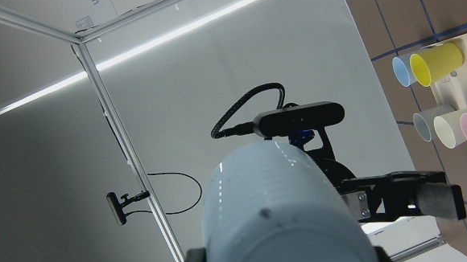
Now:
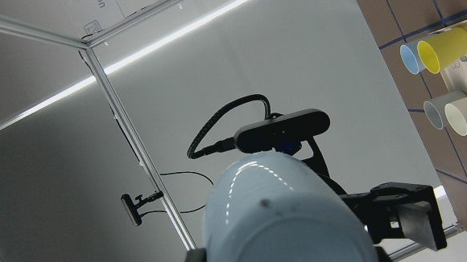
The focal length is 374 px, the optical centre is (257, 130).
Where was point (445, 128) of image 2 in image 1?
[433, 141]
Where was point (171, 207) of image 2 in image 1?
[156, 208]
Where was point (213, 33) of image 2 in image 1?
[207, 36]
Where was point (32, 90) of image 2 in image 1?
[19, 83]
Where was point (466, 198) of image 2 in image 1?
hidden
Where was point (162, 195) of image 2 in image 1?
[148, 195]
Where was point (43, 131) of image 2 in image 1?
[28, 125]
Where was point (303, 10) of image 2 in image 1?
[297, 19]
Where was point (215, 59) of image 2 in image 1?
[207, 63]
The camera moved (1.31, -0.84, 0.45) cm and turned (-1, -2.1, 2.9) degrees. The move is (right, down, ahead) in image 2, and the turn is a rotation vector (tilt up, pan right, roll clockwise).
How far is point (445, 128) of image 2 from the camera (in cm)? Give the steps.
In image 1: (433, 141)
Lens distortion: small
With the camera's turn undone = (433, 141) rotated by (1, 2.1, -2.9) degrees = (450, 125)
Disparity in x = 450 - 445 = 5 px, too small to triangulate
Depth ≈ 108.3 cm
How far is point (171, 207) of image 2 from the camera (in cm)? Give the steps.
In image 1: (156, 208)
Lens distortion: small
With the camera's turn undone = (156, 208) rotated by (1, 2.1, -2.9) degrees = (175, 205)
Disparity in x = 175 - 171 = 4 px, too small to triangulate
Depth ≈ 136.2 cm
